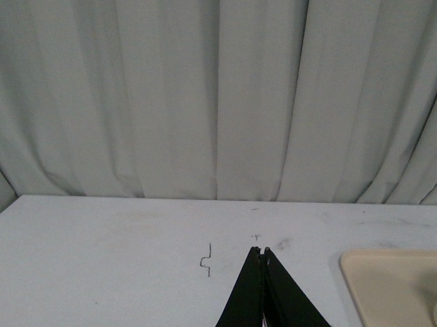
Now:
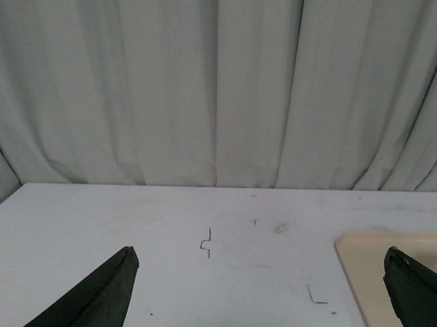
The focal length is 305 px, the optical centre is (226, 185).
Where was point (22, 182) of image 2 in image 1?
[18, 195]
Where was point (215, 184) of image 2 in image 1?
[215, 197]
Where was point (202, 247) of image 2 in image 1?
[201, 265]
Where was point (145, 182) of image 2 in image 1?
[143, 195]
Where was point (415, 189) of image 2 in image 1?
[420, 203]
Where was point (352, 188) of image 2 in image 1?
[356, 201]
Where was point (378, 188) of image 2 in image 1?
[383, 202]
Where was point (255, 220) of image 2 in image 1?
[257, 236]
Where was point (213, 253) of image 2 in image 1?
[213, 271]
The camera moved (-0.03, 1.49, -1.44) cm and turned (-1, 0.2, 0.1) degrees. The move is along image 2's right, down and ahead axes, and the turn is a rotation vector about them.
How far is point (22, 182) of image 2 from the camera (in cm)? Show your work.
In image 1: (18, 195)
Lens distortion: small
With the camera's turn undone = (18, 195) rotated by (1, -0.2, -0.1) degrees = (17, 190)
Shift in y = 190 - 182 = 8 px, too small to triangulate
Depth ≈ 63.1 cm
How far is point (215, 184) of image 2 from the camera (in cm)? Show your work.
In image 1: (215, 197)
Lens distortion: small
With the camera's turn undone = (215, 197) rotated by (1, -0.2, -0.1) degrees = (214, 192)
Shift in y = 192 - 184 = 8 px, too small to triangulate
Depth ≈ 61.6 cm
